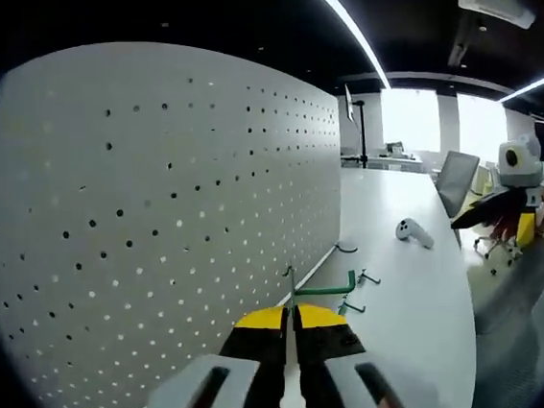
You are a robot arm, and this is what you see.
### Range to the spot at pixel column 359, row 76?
Around 388.2 centimeters

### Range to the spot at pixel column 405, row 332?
Around 21.3 centimeters

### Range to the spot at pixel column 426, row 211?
Around 65.3 centimeters

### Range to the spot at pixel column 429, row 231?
Around 49.5 centimeters

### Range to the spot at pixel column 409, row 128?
Around 412.4 centimeters

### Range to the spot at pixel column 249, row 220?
Around 24.4 centimeters

